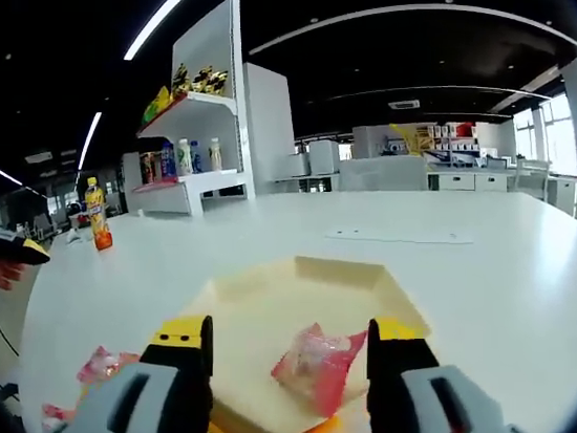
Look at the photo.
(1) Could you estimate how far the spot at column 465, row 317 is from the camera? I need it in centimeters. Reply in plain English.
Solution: From where the picture was taken, the spot at column 465, row 317 is about 14.5 cm away.
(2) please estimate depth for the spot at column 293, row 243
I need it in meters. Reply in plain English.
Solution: The depth of the spot at column 293, row 243 is 0.425 m.
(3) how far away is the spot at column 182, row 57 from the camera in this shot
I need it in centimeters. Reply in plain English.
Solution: In camera coordinates, the spot at column 182, row 57 has a depth of 115.8 cm.
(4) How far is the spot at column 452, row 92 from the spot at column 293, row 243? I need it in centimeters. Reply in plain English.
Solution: Going straight from the spot at column 452, row 92 to the spot at column 293, row 243 covers 627.3 cm.
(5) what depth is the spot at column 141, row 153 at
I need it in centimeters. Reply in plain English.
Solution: Relative to the camera, the spot at column 141, row 153 sits at a depth of 557.9 cm.
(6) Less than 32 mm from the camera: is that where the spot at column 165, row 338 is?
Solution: No.
